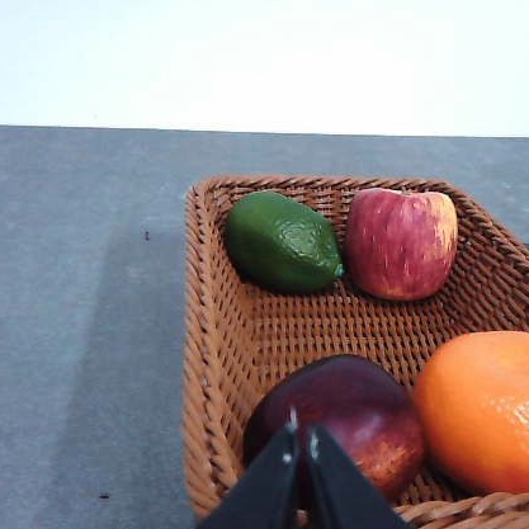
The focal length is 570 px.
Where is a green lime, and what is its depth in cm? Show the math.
Pixel: (282, 242)
Endpoints: (227, 217), (341, 274)
Apparent span = √((341 − 227)² + (274 − 217)²) = 127 px
Actual span ≈ 8.2 cm
Depth = focal length × actual span / apparent span = 570 × 8.2 / 127 = 36.8 cm
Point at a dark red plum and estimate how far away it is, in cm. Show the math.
Pixel: (336, 420)
Endpoints: (259, 403), (423, 438)
Apparent span = √((423 − 259)² + (438 − 403)²) = 168 px
Actual span ≈ 6.3 cm
Depth = focal length × actual span / apparent span = 570 × 6.3 / 168 = 21.4 cm
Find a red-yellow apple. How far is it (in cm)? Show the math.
Pixel: (402, 242)
Endpoints: (345, 241), (455, 248)
Apparent span = √((455 − 345)² + (248 − 241)²) = 110 px
Actual span ≈ 6.7 cm
Depth = focal length × actual span / apparent span = 570 × 6.7 / 110 = 34.7 cm
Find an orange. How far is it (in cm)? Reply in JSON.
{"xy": [510, 409], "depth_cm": 21.7}
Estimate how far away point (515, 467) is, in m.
0.213
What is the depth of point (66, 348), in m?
0.333
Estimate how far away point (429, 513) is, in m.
0.173
